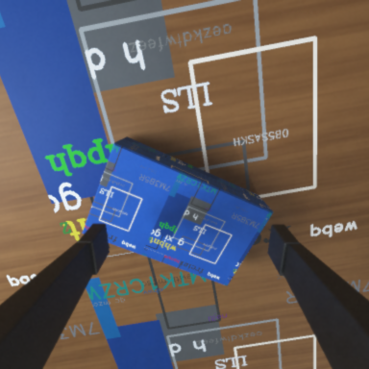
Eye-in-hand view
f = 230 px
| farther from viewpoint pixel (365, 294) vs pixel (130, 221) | pixel (365, 294) |
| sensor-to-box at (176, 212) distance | 12.7 cm |
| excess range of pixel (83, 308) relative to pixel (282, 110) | 4.8 cm |
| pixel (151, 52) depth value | 12.8 cm |
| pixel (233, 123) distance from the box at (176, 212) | 6.6 cm |
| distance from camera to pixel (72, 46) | 12.7 cm |
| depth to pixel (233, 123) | 14.1 cm |
